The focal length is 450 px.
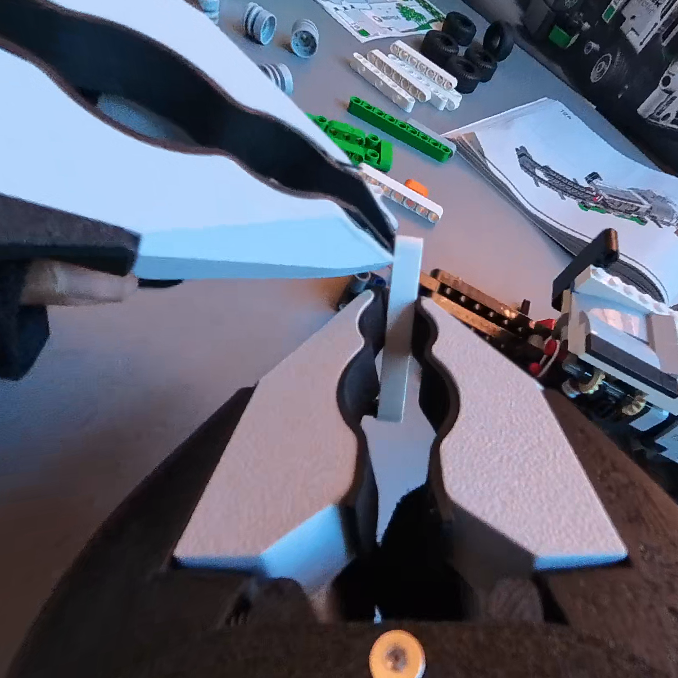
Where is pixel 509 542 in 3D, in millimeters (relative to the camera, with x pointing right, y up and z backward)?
(25, -29, -62)

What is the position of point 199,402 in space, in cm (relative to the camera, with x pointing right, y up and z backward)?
(-4.7, -2.3, -17.0)

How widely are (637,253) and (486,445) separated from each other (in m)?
0.262

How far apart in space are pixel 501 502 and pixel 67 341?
0.157 m

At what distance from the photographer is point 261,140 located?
109mm

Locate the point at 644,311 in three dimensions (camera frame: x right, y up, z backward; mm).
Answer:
(130, 12, -174)

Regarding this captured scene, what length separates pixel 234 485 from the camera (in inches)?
3.03

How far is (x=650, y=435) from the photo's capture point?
17.4 centimetres

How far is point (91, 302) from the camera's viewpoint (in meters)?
0.107

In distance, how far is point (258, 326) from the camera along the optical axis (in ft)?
0.634

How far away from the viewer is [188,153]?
0.093m

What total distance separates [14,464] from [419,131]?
270 mm

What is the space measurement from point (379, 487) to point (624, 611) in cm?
12.0

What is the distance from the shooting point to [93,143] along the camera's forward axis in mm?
85

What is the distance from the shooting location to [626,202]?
315 millimetres

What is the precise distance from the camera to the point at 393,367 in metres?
0.130
